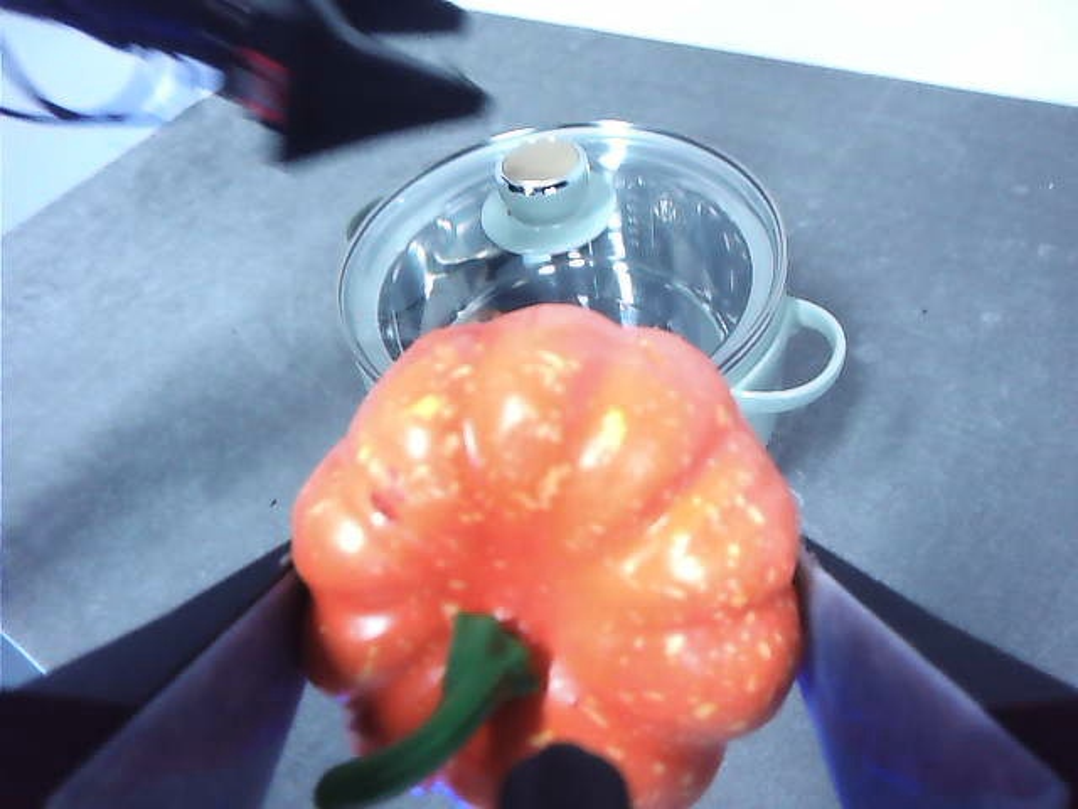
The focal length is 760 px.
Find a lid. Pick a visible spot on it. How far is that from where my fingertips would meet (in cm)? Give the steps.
Where the fingertips would meet: pixel (551, 548), depth ≈ 13.4 cm
Lid: pixel (570, 243), depth ≈ 37.5 cm
Ahead = object depth - fingertip depth = 37.5 - 13.4 = 24.1 cm
Right of the fingertips ≈ 0.9 cm
Down from the fingertips ≈ -10.4 cm
Total distance = √(ahead² + right² + down²) = √(24.1² + 0.9² + (-10.4)²) = 26.3 cm
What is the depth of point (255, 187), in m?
0.74
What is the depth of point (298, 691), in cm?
10.3
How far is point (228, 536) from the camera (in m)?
0.49
